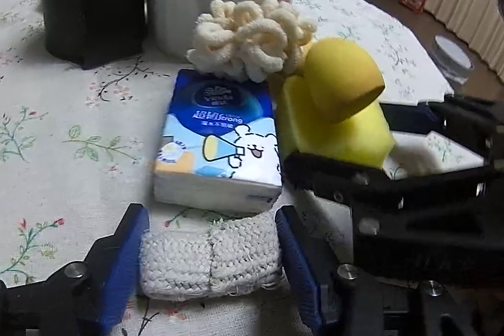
1. Ignore everything else; how wide is the tissue pack (cm)?
5.1 cm
2. How far is the yellow sponge at (343, 76) from me, looking through this camera (cm)?
12.4 cm
3. Tell me the distance from the viewpoint to the tissue pack. Answer in cm.
12.1 cm
